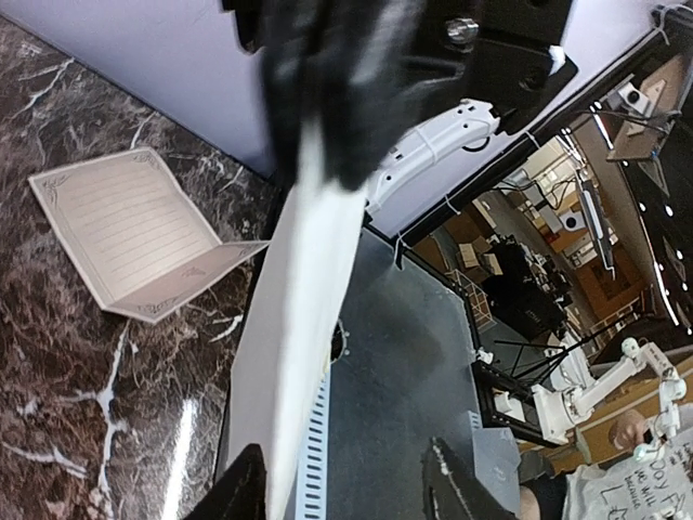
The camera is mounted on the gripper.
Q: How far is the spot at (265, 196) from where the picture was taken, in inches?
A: 22.4 in
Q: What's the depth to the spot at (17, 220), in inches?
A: 10.5 in
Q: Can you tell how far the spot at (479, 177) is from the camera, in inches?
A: 25.2 in
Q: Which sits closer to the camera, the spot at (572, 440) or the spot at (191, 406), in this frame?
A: the spot at (191, 406)
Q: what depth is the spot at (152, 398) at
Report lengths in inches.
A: 11.2 in
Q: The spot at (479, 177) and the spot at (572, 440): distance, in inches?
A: 56.1 in
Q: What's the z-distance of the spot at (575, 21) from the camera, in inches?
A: 16.9 in
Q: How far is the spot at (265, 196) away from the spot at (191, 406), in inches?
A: 13.9 in
